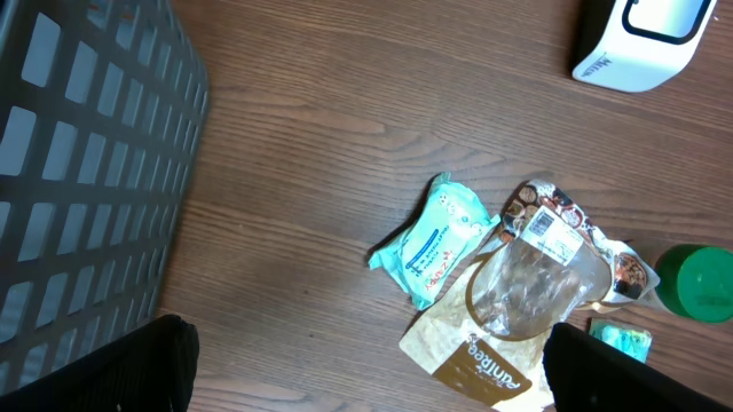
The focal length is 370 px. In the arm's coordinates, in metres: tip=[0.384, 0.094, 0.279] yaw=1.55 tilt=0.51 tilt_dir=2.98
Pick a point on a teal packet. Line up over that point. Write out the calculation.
Teal packet: at (420, 255)
Going straight down, the gripper lands at: (344, 253)
Gap right in the picture ≈ 0.071 m
Gap up in the picture ≈ 0.001 m
Picture right, in the arm's axes = (cos(yaw), sin(yaw)) = (cos(1.55), sin(1.55)) = (0.021, 1.000)
Picture up, in the arm's axes = (-sin(yaw), cos(yaw)) = (-1.000, 0.021)
Move = gap right × picture right + gap up × picture up = 0.071 × (0.021, 1.000) + 0.001 × (-1.000, 0.021) = (0.000, 0.071) m
New position = tip + move = (0.384, 0.094) + (0.000, 0.071) = (0.384, 0.165) m
Length of the move = √(0.000² + 0.071²) = 0.071 m
Lined up already (within 0.02 m)? 0.071 ≥ 0.02, so no
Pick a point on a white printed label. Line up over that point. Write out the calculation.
White printed label: at (548, 234)
Going straight down, the gripper lands at: (344, 253)
Gap right in the picture ≈ 0.192 m
Gap up in the picture ≈ 0.023 m
Picture right, in the arm's axes = (cos(yaw), sin(yaw)) = (cos(1.55), sin(1.55)) = (0.021, 1.000)
Picture up, in the arm's axes = (-sin(yaw), cos(yaw)) = (-1.000, 0.021)
Move = gap right × picture right + gap up × picture up = 0.192 × (0.021, 1.000) + 0.023 × (-1.000, 0.021) = (-0.019, 0.192) m
New position = tip + move = (0.384, 0.094) + (-0.019, 0.192) = (0.365, 0.286) m
Length of the move = √((-0.019)² + 0.192²) = 0.193 m
Lined up already (within 0.02 m)? 0.193 ≥ 0.02, so no
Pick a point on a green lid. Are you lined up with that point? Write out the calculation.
Green lid: at (695, 295)
Going straight down, the gripper lands at: (344, 253)
Gap right in the picture ≈ 0.297 m
Gap up in the picture ≈ -0.029 m
Picture right, in the arm's axes = (cos(yaw), sin(yaw)) = (cos(1.55), sin(1.55)) = (0.021, 1.000)
Picture up, in the arm's axes = (-sin(yaw), cos(yaw)) = (-1.000, 0.021)
Move = gap right × picture right + gap up × picture up = 0.297 × (0.021, 1.000) + (-0.029) × (-1.000, 0.021) = (0.035, 0.296) m
New position = tip + move = (0.384, 0.094) + (0.035, 0.296) = (0.419, 0.390) m
Length of the move = √(0.035² + 0.296²) = 0.298 m
Lined up (within 0.02 m)? 0.298 ≥ 0.02, so no
